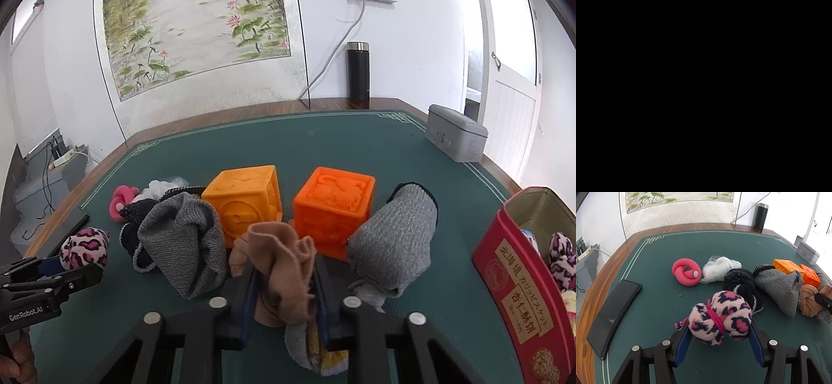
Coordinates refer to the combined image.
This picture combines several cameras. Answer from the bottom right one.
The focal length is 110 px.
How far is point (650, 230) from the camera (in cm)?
46.1
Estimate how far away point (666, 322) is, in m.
0.144
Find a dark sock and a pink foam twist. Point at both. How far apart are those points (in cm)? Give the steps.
Dark sock: at (741, 283), depth ~ 16.1 cm
Pink foam twist: at (687, 271), depth ~ 18.9 cm
Offset in the image plane ~ 9.4 cm
Depth offset = 18.9 - 16.1 = 2.8 cm
Distance = sqrt(offset in the image plane**2 + depth offset**2) = sqrt(9.4**2 + 2.8**2) = 9.8 cm
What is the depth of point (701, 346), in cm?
12.9
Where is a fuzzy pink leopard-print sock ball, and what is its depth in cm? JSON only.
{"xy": [720, 316], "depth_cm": 9.7}
